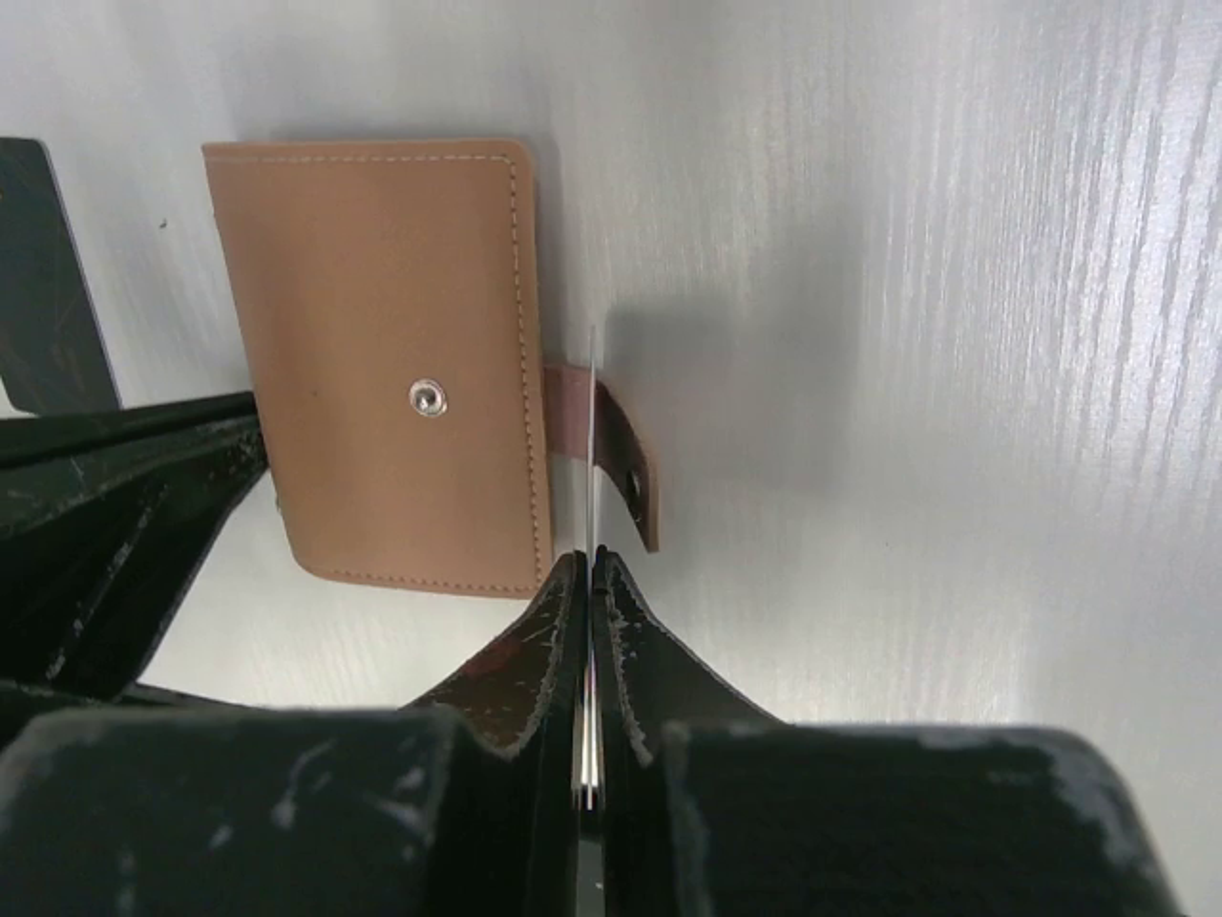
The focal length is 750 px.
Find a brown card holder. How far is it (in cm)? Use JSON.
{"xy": [379, 258], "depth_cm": 15.3}
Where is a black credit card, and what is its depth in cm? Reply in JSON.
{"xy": [52, 354], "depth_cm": 23.0}
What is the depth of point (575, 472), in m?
0.176
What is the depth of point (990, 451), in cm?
14.1
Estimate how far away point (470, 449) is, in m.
0.168
